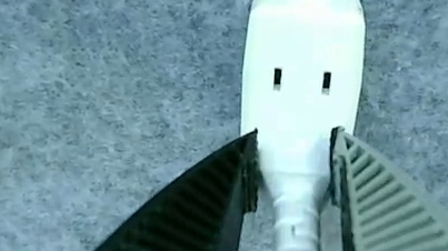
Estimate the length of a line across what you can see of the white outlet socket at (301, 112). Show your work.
Physical size ≈ 3.0 cm
Endpoints: (242, 109), (356, 116)
Size in the image = √((356 - 242)² + (116 - 109)²) = 114 px
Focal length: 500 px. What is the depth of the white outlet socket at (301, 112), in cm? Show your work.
Distance = focal length × physical size / size in the image = 500 × 3.0 / 114 = 13.2 cm
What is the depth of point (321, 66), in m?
0.123
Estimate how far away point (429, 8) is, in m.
0.122
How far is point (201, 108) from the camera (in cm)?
14.3
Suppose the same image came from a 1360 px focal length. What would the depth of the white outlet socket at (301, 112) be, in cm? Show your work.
Distance = focal length × physical size / size in the image = 1360 × 3.0 / 114 = 35.8 cm
